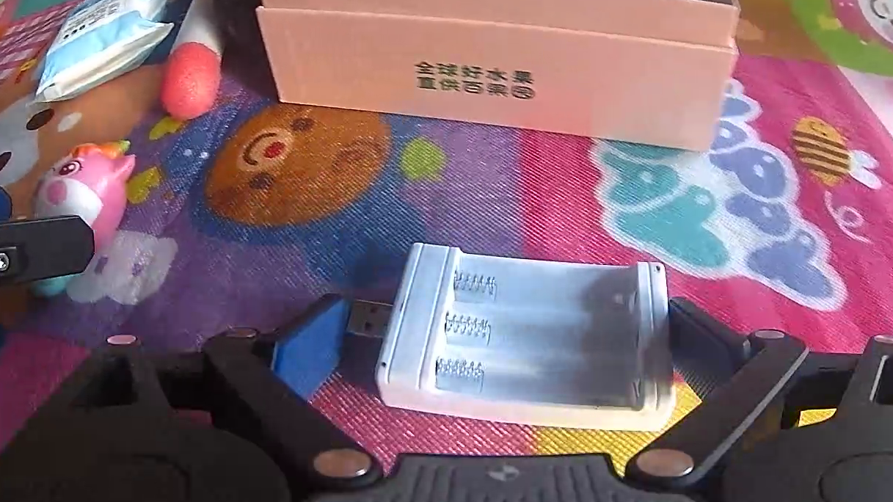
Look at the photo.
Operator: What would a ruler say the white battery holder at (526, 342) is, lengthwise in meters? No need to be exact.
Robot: 0.07 meters.
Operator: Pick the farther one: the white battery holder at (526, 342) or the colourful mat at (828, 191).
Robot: The colourful mat.
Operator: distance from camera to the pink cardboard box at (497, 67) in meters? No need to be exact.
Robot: 0.21 meters.
